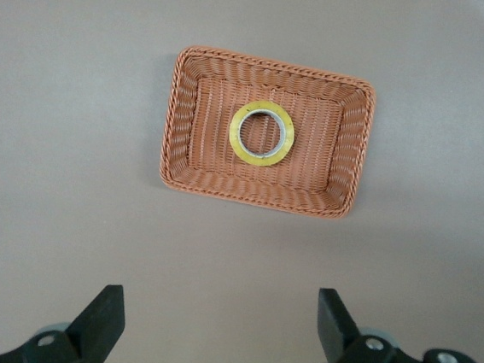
Input: Straight-line distance, gripper fingertips to the tape? Answer in inches. Number only.
Output: 17.1
